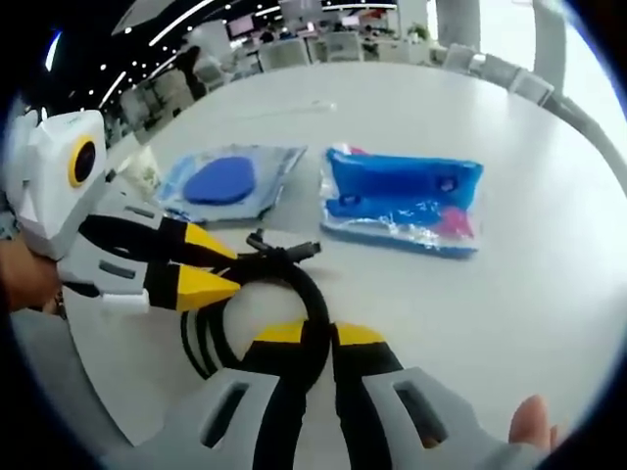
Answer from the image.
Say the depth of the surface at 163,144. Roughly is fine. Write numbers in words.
Four hundred forty-six millimetres.
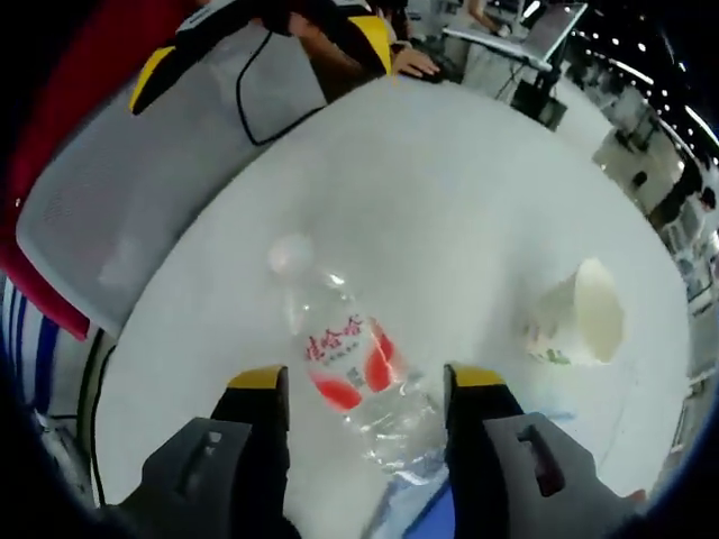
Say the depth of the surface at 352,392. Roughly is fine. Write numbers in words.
One hundred one millimetres.
